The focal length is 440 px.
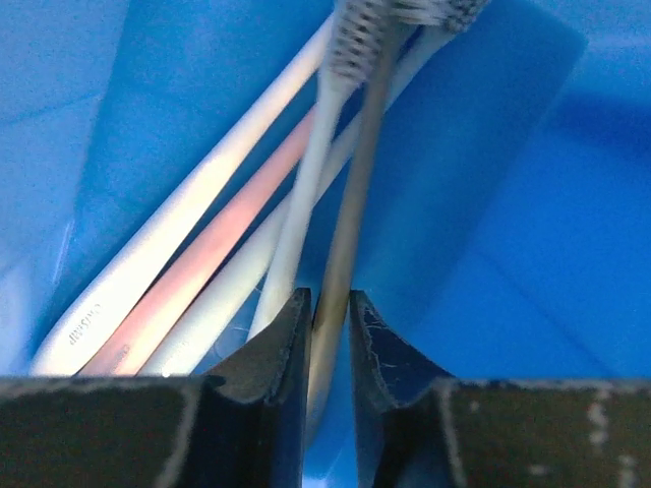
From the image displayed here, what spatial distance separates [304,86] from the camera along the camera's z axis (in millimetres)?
127

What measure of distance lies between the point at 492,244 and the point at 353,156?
0.061 m

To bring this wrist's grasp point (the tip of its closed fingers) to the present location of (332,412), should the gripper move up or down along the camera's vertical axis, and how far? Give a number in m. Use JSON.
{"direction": "down", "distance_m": 0.052}

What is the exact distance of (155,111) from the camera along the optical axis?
125 mm

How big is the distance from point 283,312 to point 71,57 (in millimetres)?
76

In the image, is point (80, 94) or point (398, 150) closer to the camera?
point (80, 94)

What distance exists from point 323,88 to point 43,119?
0.223 feet

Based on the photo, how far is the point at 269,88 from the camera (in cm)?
12.5

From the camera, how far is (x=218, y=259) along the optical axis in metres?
0.143

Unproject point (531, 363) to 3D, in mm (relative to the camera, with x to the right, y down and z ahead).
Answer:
(57, 33, 118)

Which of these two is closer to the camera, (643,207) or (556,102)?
(643,207)

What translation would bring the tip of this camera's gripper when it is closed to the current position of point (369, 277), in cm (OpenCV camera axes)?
(1.4, -0.7, 1.0)

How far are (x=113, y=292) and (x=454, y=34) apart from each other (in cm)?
12.9

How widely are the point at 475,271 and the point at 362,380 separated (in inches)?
3.46

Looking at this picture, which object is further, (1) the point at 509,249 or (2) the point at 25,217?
(1) the point at 509,249

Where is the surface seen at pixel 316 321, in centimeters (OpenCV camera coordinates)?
(-0.3, 2.4, 13.7)

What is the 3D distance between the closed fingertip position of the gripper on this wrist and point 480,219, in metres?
0.061

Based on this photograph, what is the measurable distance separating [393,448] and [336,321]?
0.273 ft

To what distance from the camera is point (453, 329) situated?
155mm

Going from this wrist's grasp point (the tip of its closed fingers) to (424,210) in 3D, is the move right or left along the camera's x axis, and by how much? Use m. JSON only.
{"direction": "right", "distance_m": 0.032}

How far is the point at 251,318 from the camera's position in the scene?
15.3 cm

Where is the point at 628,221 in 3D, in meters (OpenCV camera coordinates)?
(0.074, -0.006, 0.104)

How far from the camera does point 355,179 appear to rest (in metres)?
0.127

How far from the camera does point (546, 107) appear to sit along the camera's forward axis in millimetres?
141

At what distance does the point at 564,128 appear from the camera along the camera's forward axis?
13.4 cm
